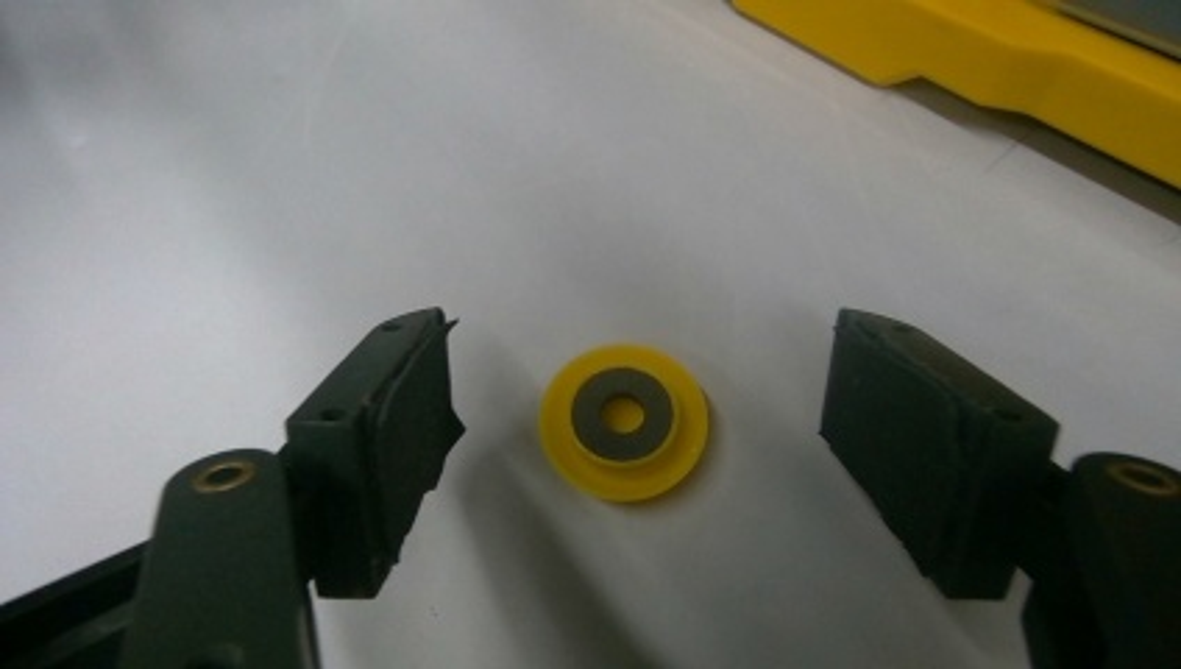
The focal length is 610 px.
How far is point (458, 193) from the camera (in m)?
0.144
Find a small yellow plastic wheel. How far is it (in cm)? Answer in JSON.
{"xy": [625, 411], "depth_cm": 10.7}
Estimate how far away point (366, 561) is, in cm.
6.6
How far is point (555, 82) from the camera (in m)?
0.163
